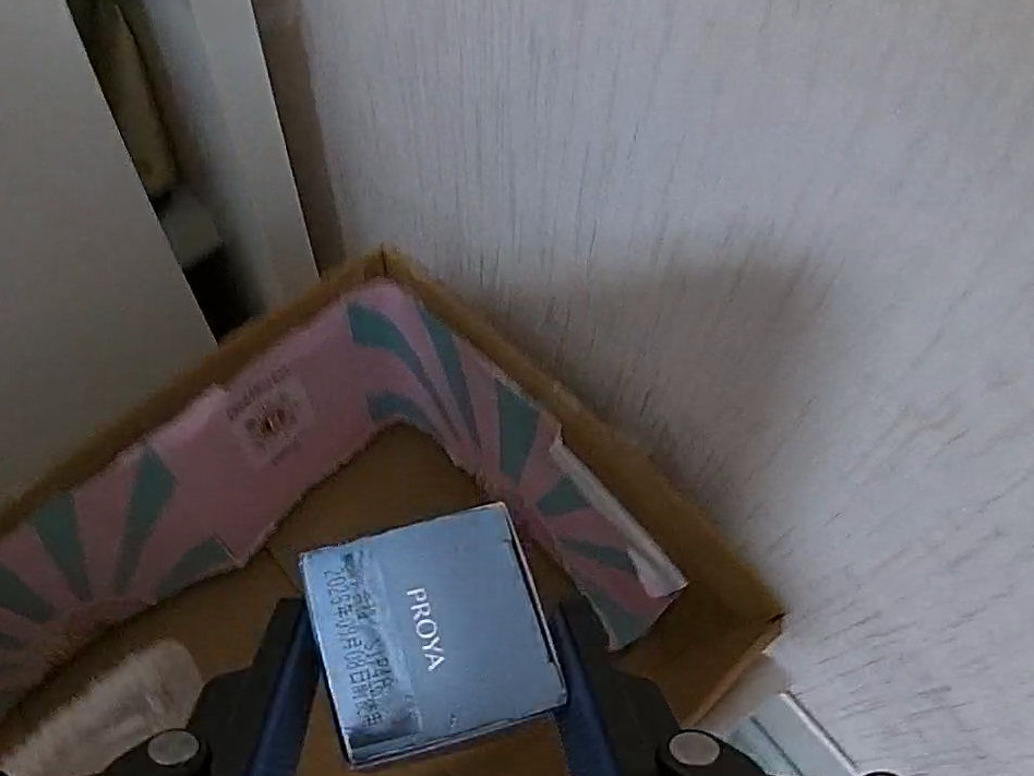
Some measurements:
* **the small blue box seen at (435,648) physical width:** 4 centimetres
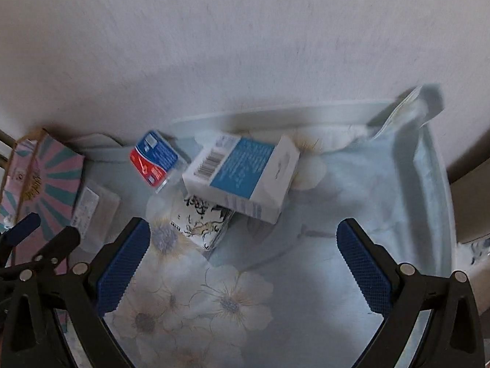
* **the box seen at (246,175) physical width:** 8 centimetres
